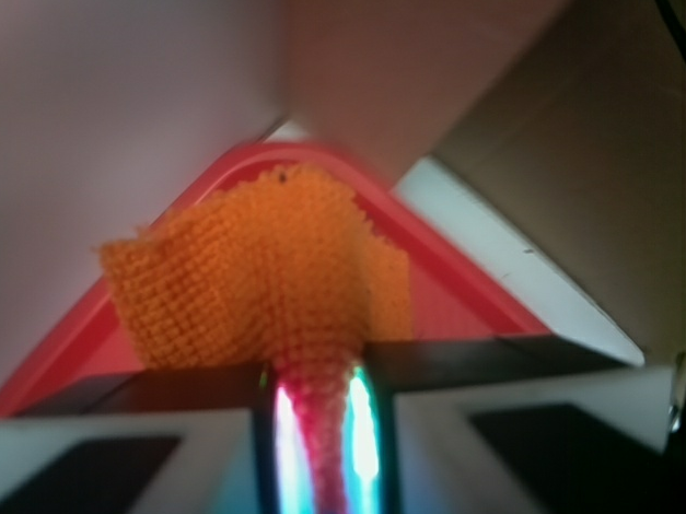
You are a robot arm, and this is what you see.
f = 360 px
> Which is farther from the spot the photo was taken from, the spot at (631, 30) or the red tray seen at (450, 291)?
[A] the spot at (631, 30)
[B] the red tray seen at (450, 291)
[B]
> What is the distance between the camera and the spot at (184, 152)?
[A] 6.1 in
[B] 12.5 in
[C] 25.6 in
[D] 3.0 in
[A]
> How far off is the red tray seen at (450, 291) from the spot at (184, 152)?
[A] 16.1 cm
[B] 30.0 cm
[A]
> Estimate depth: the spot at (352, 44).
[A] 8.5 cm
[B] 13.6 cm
[B]
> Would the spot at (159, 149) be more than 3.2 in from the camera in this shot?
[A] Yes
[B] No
[A]
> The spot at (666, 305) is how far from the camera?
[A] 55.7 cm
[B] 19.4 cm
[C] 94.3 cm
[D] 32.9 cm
[B]
